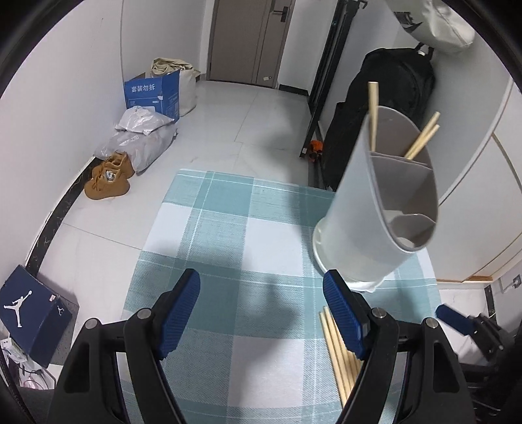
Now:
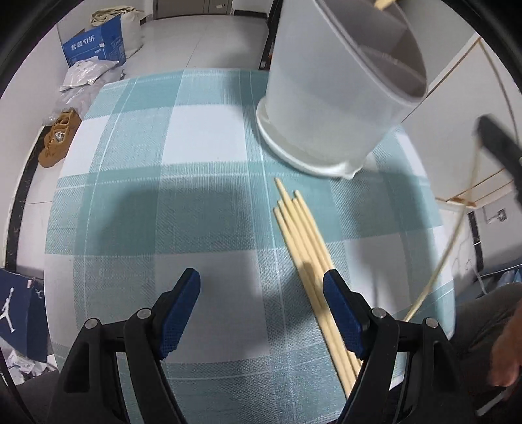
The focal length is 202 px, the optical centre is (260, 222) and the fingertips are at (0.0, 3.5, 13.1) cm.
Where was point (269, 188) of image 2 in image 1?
[316, 297]
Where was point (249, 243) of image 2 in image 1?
[299, 334]
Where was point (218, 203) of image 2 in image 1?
[281, 305]
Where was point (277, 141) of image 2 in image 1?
[324, 263]
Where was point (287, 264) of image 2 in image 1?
[323, 350]
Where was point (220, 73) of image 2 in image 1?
[283, 188]
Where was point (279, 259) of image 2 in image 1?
[318, 346]
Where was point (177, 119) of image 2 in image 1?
[251, 232]
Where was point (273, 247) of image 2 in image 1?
[315, 338]
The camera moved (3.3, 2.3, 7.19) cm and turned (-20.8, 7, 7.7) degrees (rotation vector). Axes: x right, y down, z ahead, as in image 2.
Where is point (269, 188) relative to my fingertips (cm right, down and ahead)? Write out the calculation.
In image 1: (316, 297)
Lens distortion: too large to triangulate
Estimated depth ≈ 15.4 cm
Right of the camera = (x − centre x) × depth / focal length = (269 − 260) × 15.4 / 202 = 0.7 cm
Down from the camera = (y − centre y) × depth / focal length = (188 − 222) × 15.4 / 202 = -2.6 cm
Offset = (right, down, depth) − fingertips = (0.7, -2.6, 15.4) − (0.0, 3.5, 13.1) = (0.7, -6.1, 2.3) cm
Between the fingers? no
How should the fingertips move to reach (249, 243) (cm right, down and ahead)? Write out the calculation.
In image 1: (299, 334)
Lens distortion: too large to triangulate
Estimated depth ≈ 13.7 cm
Right of the camera = (x − centre x) × depth / focal length = (249 − 260) × 13.7 / 202 = -0.7 cm
Down from the camera = (y − centre y) × depth / focal length = (243 − 222) × 13.7 / 202 = 1.4 cm
Offset = (right, down, depth) − fingertips = (-0.7, 1.4, 13.7) − (0.0, 3.5, 13.1) = (-0.7, -2.1, 0.6) cm
Between the fingers? maybe
